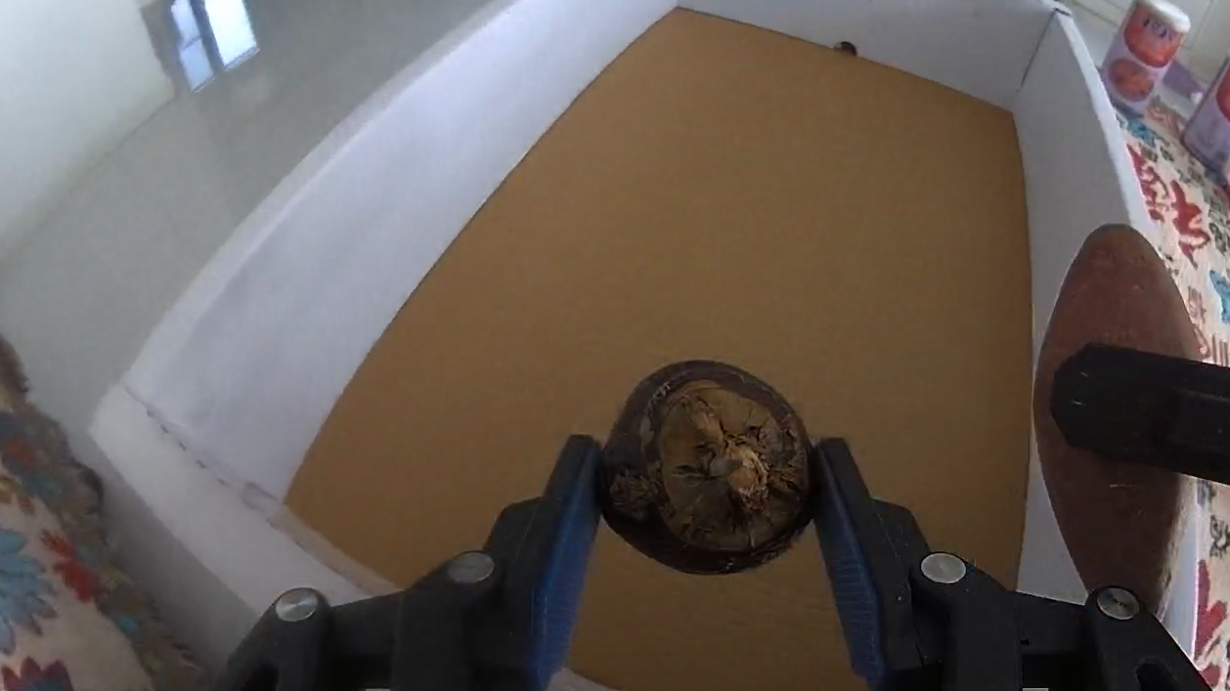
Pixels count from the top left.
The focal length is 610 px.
### Would you mind estimating how wide the dark round fruit near [707, 487] is, in centimeters? Use a full sentence.
A gripper closing on the dark round fruit near [707, 487] needs an opening of about 3.7 cm.

### distance camera the dark round fruit near [707, 487]
Answer in centimeters. Use a full sentence.
The dark round fruit near [707, 487] lies at roughly 9.4 cm from the camera.

